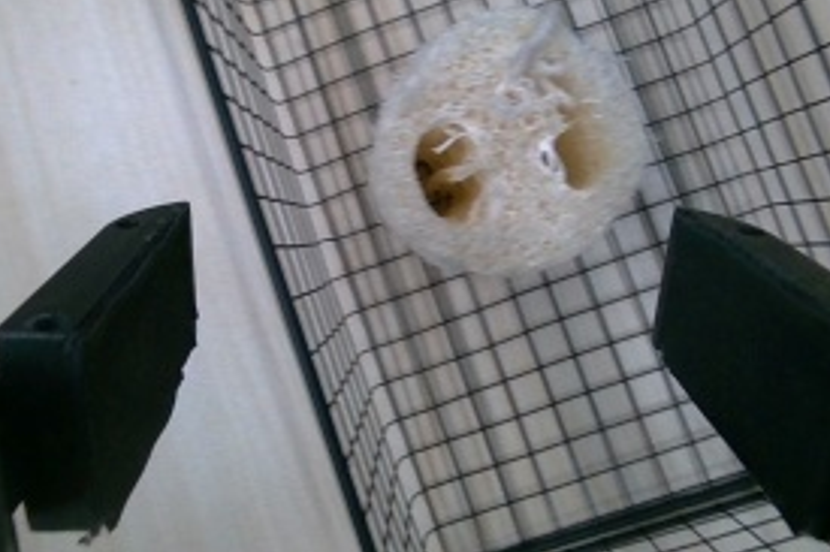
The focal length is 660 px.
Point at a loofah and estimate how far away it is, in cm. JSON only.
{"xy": [511, 140], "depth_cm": 14.9}
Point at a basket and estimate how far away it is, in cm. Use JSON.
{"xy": [523, 441], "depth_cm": 22.3}
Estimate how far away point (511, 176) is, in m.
0.151
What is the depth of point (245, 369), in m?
0.233
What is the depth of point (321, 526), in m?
0.227
